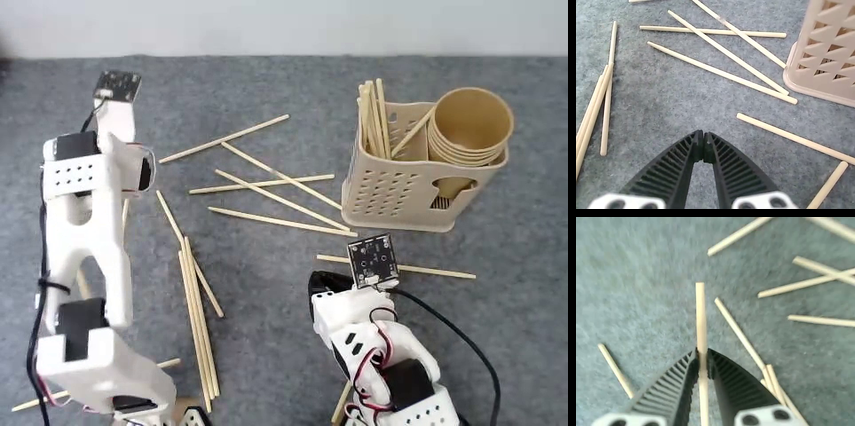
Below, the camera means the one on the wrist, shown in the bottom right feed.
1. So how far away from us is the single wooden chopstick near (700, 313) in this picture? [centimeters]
From where the picture was taken, the single wooden chopstick near (700, 313) is about 12.7cm away.
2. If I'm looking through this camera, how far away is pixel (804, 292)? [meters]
Pixel (804, 292) lies at roughly 0.201m from the camera.
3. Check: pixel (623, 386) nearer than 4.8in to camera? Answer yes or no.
no
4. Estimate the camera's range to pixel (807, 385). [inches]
The z-distance from the camera to pixel (807, 385) is 8.2in.
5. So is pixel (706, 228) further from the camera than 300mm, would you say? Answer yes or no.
no
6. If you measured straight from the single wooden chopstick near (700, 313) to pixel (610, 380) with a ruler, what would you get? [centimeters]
The distance separating the single wooden chopstick near (700, 313) and pixel (610, 380) is roughly 15.9cm.
